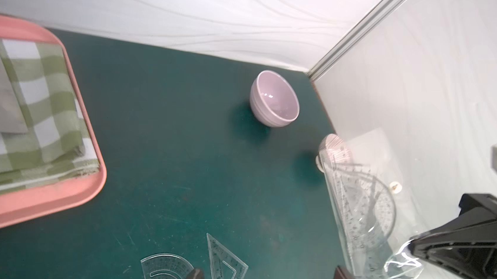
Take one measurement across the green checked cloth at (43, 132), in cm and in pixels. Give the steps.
Actual size ~ 16.1 cm
Edges: (43, 43), (43, 185)
Size in the image = 185 - 43 = 142 px
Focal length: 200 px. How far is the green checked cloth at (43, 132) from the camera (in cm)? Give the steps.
Depth = focal length * actual size / size in the image = 200 * 16.1 / 142 = 22.7 cm
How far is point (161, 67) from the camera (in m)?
0.343
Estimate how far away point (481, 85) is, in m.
0.448
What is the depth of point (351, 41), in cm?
58.7
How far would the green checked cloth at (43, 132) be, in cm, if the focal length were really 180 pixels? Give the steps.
Depth = focal length * actual size / size in the image = 180 * 16.1 / 142 = 20.4 cm
